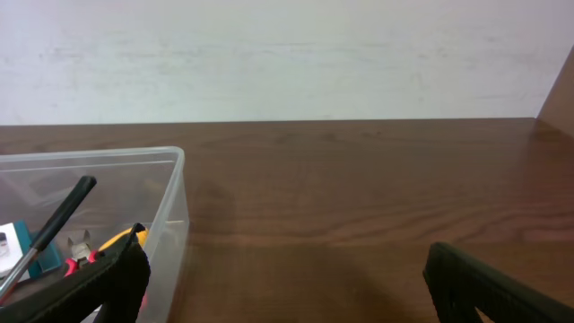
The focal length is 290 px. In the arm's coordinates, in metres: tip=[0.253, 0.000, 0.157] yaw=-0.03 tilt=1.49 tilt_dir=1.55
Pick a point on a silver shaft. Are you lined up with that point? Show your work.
Silver shaft: pixel (19, 269)
Going straight down, the gripper lands: below the image
Offset right in the image ≈ -0.249 m
Offset up in the image ≈ 0.114 m
Image right, in the arm's axes = (cos(yaw), sin(yaw)) = (cos(-0.03), sin(-0.03)) = (1.000, -0.030)
Image up, in the arm's axes = (-sin(yaw), cos(yaw)) = (0.030, 1.000)
Move = offset right · image right + offset up · image up = -0.249 · (1.000, -0.030) + 0.114 · (0.030, 1.000) = (-0.246, 0.121) m
New position = tip + move = (0.253, 0.000) + (-0.246, 0.121) = (0.007, 0.121) m
Distance to move = √((-0.246)² + 0.121²) = 0.274 m
Lined up (within 0.02 m)? 0.274 ≥ 0.02, so no
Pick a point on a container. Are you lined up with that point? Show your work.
Container: pixel (138, 192)
Going straight down, the gripper lands: below the image
Offset right in the image ≈ -0.174 m
Offset up in the image ≈ 0.206 m
Image right, in the arm's axes = (cos(yaw), sin(yaw)) = (cos(-0.03), sin(-0.03)) = (1.000, -0.030)
Image up, in the arm's axes = (-sin(yaw), cos(yaw)) = (0.030, 1.000)
Move = offset right · image right + offset up · image up = -0.174 · (1.000, -0.030) + 0.206 · (0.030, 1.000) = (-0.168, 0.211) m
New position = tip + move = (0.253, 0.000) + (-0.168, 0.211) = (0.085, 0.211) m
Distance to move = √((-0.168)² + 0.211²) = 0.270 m
Lined up (within 0.02 m)? 0.270 ≥ 0.02, so no
